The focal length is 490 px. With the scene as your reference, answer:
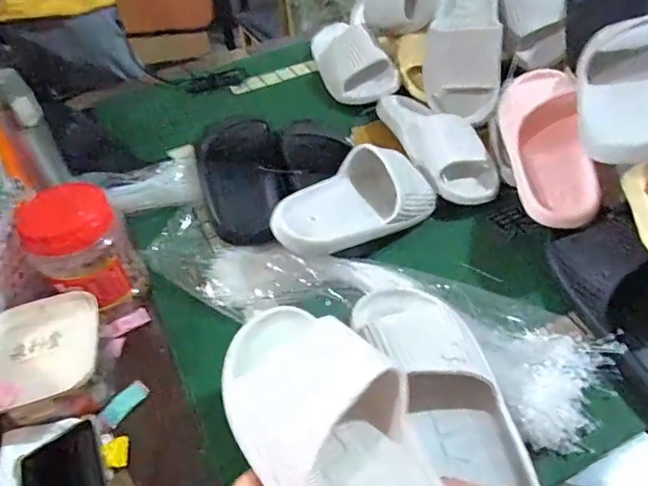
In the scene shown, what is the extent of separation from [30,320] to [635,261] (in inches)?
23.11

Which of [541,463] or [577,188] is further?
[577,188]

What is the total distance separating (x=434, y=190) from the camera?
621 millimetres

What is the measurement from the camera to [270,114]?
2.751 feet

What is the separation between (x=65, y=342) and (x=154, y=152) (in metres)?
0.367

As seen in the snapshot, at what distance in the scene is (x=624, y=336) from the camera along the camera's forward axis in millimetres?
462

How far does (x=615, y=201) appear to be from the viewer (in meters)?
0.556

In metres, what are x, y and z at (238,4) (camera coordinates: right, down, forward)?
(-0.391, -1.092, 2.223)

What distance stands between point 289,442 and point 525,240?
39.8cm

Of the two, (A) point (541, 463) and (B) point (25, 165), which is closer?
(A) point (541, 463)

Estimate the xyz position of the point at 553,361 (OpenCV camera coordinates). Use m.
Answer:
(0.207, 0.107, 0.440)

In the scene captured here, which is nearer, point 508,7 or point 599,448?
point 599,448

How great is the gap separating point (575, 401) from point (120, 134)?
0.692m

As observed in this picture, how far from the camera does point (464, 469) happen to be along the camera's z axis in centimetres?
39.1

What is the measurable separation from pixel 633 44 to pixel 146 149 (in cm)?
66.5

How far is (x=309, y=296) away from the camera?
1.759ft

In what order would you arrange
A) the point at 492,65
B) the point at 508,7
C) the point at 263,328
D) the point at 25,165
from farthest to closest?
the point at 508,7, the point at 492,65, the point at 25,165, the point at 263,328

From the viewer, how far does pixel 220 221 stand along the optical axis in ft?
1.996

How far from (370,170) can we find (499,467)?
347mm

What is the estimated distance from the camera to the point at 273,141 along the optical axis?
66.0 centimetres

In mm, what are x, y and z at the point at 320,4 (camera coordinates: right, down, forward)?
(-10, -651, 1325)

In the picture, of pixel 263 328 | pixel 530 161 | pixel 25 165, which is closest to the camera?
pixel 263 328

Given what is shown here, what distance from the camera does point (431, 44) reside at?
745 mm
